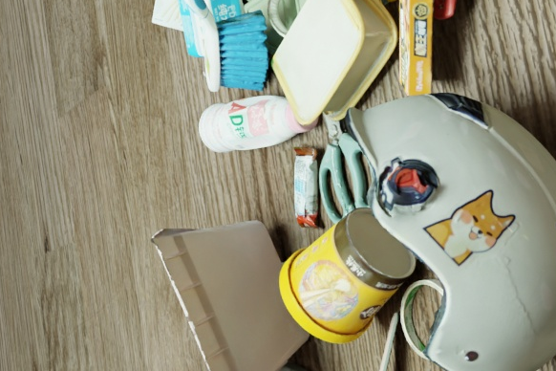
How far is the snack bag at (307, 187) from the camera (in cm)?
108.7
